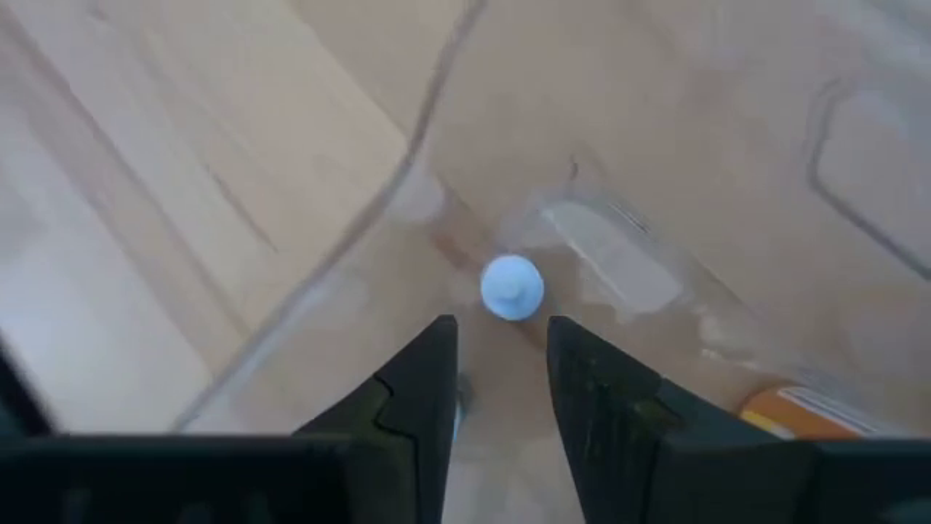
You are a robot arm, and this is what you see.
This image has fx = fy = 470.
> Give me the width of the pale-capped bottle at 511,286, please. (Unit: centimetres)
2.2 centimetres
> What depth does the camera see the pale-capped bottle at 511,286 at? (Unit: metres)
0.162 metres
